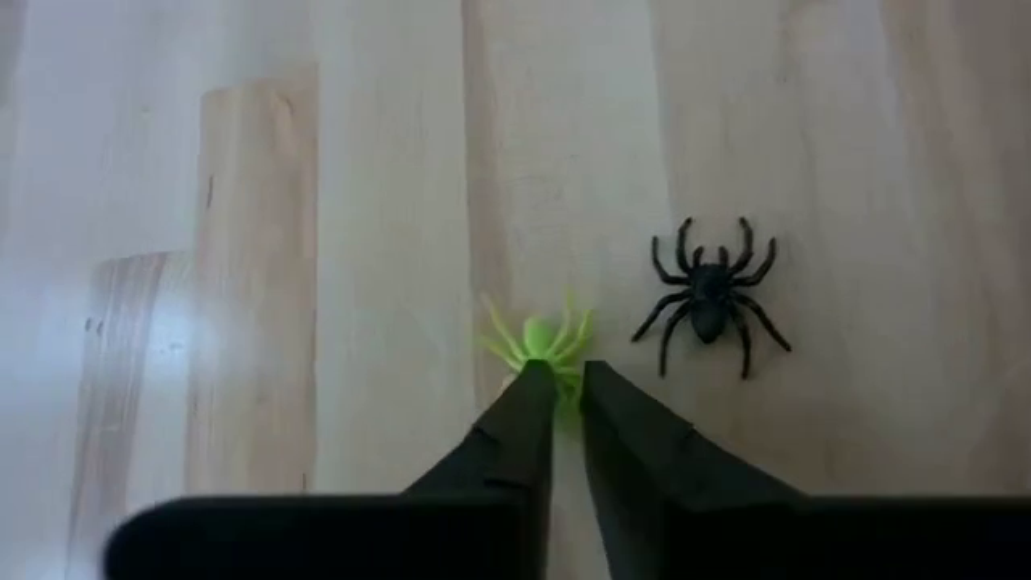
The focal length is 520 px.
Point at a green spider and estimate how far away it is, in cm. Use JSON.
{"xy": [553, 347], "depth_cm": 11.3}
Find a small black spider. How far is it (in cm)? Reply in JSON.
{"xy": [711, 298], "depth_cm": 10.3}
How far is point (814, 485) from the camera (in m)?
0.096
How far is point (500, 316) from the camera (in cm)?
11.9
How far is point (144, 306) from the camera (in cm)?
15.4
